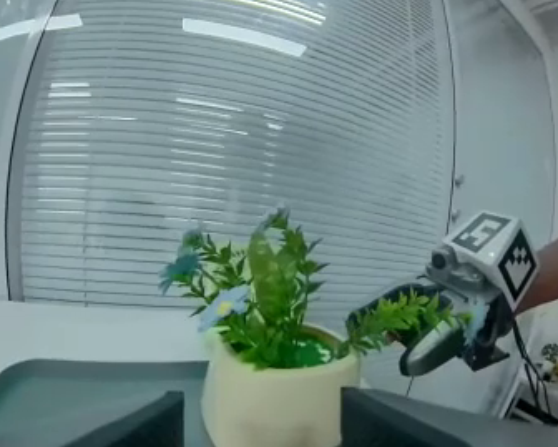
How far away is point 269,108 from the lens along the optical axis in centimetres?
50.3

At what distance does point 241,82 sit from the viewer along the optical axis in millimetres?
489

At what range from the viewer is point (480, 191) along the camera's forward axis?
26.42 inches

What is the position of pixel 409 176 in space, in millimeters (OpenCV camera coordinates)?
(318, -122, 588)

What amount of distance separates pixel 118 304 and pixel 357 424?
0.506m

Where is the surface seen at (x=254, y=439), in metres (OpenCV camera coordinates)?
(-0.014, 0.137, 0.121)

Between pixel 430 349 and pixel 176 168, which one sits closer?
pixel 430 349

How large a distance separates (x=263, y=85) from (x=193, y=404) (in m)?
0.553

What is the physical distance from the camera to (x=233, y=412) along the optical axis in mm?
130

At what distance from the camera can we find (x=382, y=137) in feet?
1.860

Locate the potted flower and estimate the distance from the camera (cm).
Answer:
(269, 394), 12.6 cm

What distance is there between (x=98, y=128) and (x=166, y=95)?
0.479 feet

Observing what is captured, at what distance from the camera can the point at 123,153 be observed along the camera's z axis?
1.413 feet

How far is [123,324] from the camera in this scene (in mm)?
330

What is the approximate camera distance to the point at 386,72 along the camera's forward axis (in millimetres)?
578

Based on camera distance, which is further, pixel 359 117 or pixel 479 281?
pixel 359 117

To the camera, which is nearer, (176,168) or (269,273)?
(269,273)

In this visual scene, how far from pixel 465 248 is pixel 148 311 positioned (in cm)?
48.7
